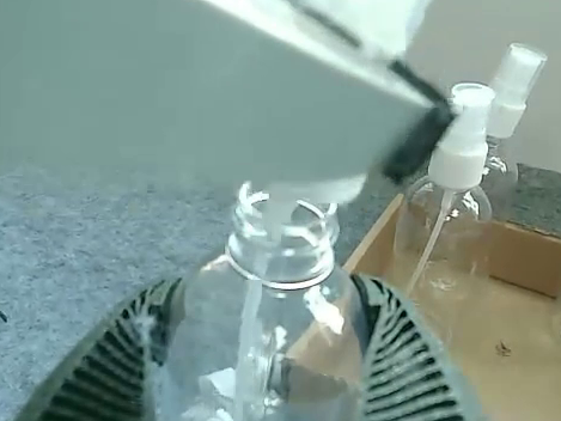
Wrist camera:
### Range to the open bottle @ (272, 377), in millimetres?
In camera coordinates, the open bottle @ (272, 377) has a depth of 105 millimetres.

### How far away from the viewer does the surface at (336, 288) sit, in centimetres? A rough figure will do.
The camera sees the surface at (336, 288) at a depth of 11 centimetres.

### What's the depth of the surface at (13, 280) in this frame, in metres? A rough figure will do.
The camera sees the surface at (13, 280) at a depth of 0.32 metres.

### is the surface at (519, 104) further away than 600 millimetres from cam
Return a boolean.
False

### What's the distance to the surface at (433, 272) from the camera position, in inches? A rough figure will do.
Looking through the camera, the surface at (433, 272) is about 11 inches away.

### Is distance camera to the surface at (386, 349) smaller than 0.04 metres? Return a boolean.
False

